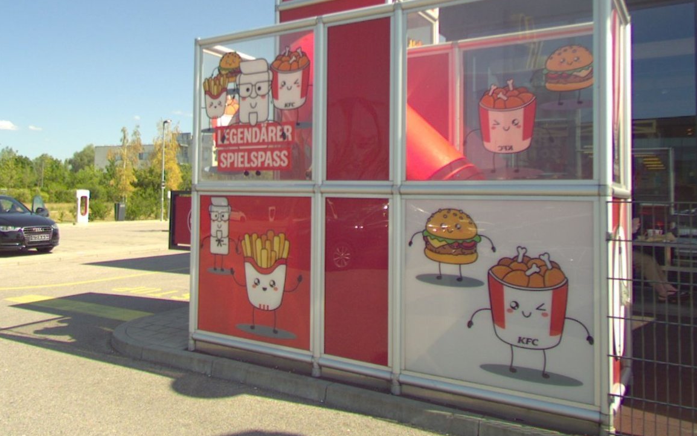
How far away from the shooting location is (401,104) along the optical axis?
13.2 feet

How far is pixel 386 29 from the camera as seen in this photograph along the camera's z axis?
4102 mm

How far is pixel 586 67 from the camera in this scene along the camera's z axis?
4.09 m

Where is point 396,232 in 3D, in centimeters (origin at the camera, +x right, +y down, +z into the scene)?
(30, 9, 405)

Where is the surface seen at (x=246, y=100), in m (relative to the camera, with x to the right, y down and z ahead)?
(-0.93, -1.04, 5.39)

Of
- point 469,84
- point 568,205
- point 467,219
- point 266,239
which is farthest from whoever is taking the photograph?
point 469,84

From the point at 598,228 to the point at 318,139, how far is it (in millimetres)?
1790

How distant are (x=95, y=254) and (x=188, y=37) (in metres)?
10.2

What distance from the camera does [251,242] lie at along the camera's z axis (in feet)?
15.1

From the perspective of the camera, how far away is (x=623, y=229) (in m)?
3.42

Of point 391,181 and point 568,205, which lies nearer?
point 568,205

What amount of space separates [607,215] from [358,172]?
152 centimetres

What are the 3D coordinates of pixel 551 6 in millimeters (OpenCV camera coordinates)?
(1160, -1194, 3649)

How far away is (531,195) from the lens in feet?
12.3

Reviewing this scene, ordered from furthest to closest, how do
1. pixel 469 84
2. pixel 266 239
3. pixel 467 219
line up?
1. pixel 469 84
2. pixel 266 239
3. pixel 467 219

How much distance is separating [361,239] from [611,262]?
4.90 feet

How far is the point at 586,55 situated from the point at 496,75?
85 cm

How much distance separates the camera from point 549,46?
4418mm

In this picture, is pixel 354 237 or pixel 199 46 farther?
pixel 199 46

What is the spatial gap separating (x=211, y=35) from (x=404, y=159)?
1953 millimetres

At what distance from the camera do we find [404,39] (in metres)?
3.97

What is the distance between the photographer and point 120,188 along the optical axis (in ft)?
189

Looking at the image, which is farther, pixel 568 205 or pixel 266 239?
pixel 266 239
